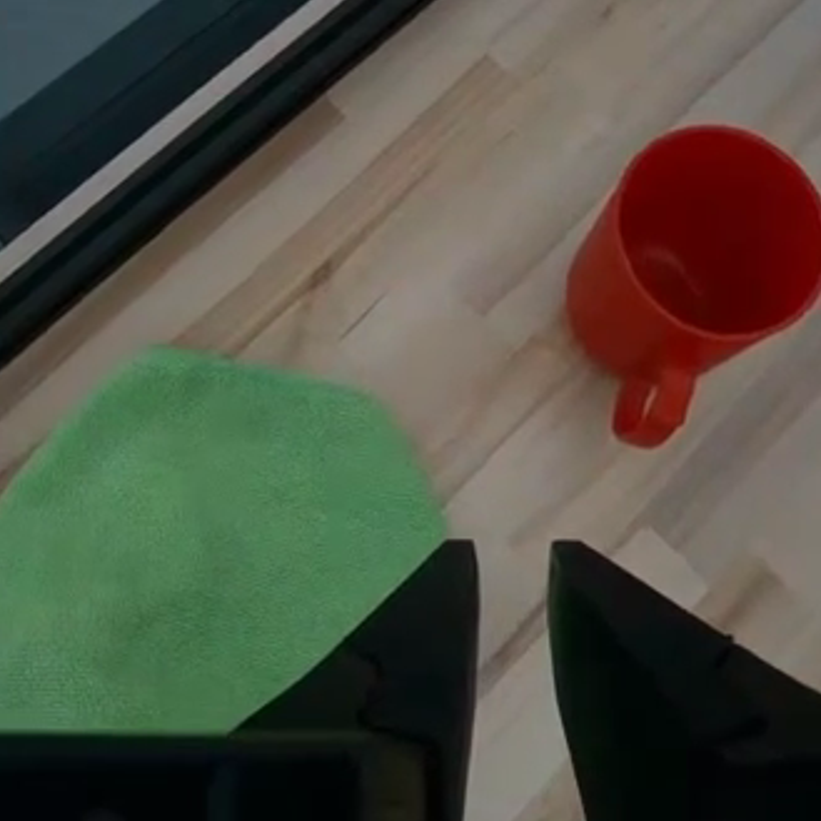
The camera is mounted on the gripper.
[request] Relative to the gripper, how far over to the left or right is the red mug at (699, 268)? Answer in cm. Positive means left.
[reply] -10
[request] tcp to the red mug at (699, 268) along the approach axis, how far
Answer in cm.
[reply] 29
